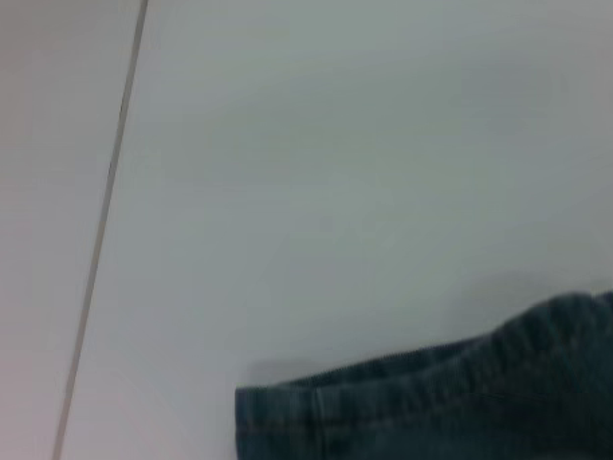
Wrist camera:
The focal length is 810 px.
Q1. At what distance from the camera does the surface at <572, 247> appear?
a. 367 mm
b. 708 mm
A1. a

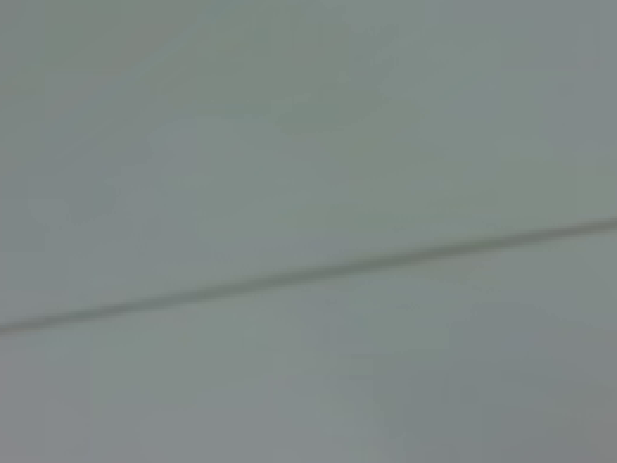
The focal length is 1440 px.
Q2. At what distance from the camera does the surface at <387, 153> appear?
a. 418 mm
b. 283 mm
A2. a

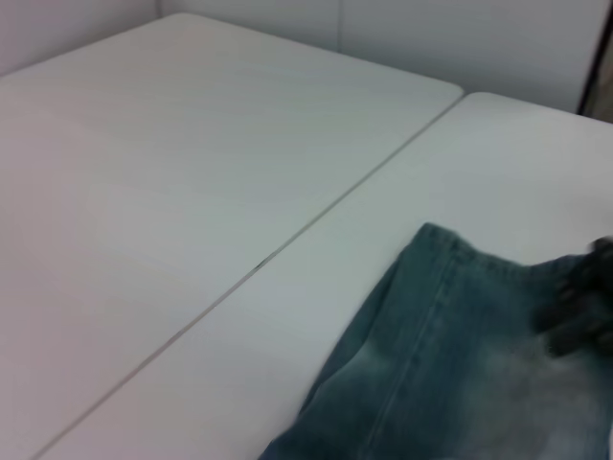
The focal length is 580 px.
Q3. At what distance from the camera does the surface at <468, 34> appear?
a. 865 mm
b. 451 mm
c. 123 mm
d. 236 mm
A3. a

